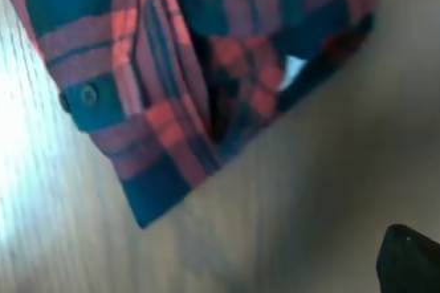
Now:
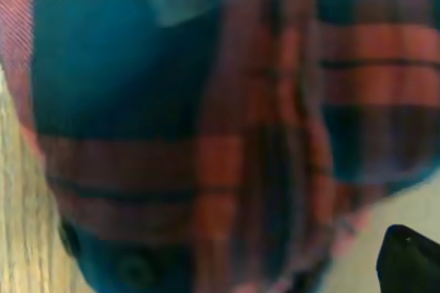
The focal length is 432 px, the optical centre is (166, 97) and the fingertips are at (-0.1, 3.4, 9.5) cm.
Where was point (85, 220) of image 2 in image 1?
[62, 77]
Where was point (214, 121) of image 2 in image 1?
[117, 4]
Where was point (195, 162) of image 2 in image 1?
[107, 25]
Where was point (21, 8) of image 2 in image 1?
out of view
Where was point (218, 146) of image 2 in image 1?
[119, 15]
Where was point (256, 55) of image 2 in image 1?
out of view
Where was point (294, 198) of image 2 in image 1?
[164, 32]
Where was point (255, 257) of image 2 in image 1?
[147, 68]
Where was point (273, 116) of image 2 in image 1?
out of view
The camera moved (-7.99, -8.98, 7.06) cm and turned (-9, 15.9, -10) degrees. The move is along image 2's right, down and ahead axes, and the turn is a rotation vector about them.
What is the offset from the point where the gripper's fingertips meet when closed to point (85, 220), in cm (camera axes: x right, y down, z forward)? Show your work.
Match in image 1: (62, 77)
Lens distortion: small
With the camera's turn undone = (62, 77) rotated by (9, -15.9, 10) degrees = (-69, -31)
Shift in y = -31 - 220 = -251 px
Pixels from centre = -31 - 97 = -128 px
Depth = (focal length * move down - pixels from centre * move ahead) / shift = (432 * (-8.98) - (-128) * 7.06) / (-251) = (-3879.36 - (-903.68)) / (-251) = -2975.68 / (-251) = 11.9 cm
Right of the camera = (x - centre x) * depth / focal length = (85 - 166) * 11.9 / 432 = -2.2 cm
Down from the camera = (y - centre y) * depth / focal length = (220 - 97) * 11.9 / 432 = 3.4 cm
Offset = (right, down, depth) - fingertips = (-2.2, 3.4, 11.9) - (-0.1, 3.4, 9.5) = (-2.1, 0.0, 2.4) cm
Would closing now pinch that exact spot? no
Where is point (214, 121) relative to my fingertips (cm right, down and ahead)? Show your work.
Match in image 1: (117, 4)
Lens distortion: small
With the camera's turn undone = (117, 4) rotated by (9, -15.9, 10) degrees = (9, -99)
Shift in y = -99 - 121 = -220 px
Pixels from centre = -99 - 97 = -196 px
Depth = (focal length * move down - pixels from centre * move ahead) / shift = (432 * (-8.98) - (-196) * 7.06) / (-220) = (-3879.36 - (-1383.76)) / (-220) = -2495.6 / (-220) = 11.3 cm
Right of the camera = (x - centre x) * depth / focal length = (214 - 166) * 11.3 / 432 = 1.3 cm
Down from the camera = (y - centre y) * depth / focal length = (121 - 97) * 11.3 / 432 = 0.6 cm
Offset = (right, down, depth) - fingertips = (1.3, 0.6, 11.3) - (-0.1, 3.4, 9.5) = (1.4, -2.8, 1.8) cm
Would closing now pinch that exact spot? no
